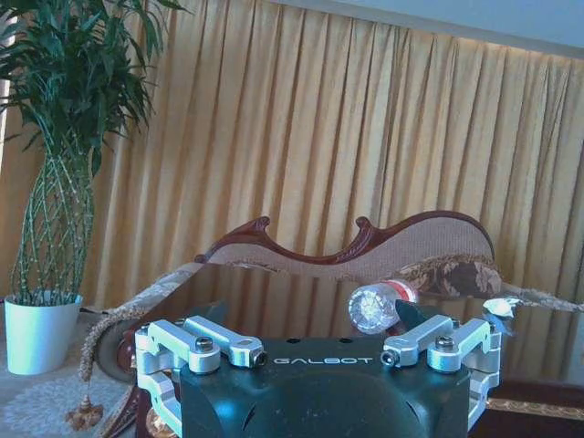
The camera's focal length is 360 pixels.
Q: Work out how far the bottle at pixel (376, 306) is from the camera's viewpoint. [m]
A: ~0.5 metres.
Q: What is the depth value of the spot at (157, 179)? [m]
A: ~2.5 metres.
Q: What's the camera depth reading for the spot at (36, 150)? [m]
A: ~2.3 metres.
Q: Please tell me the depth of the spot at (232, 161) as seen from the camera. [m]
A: ~2.5 metres.
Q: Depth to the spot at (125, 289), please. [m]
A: ~2.5 metres.
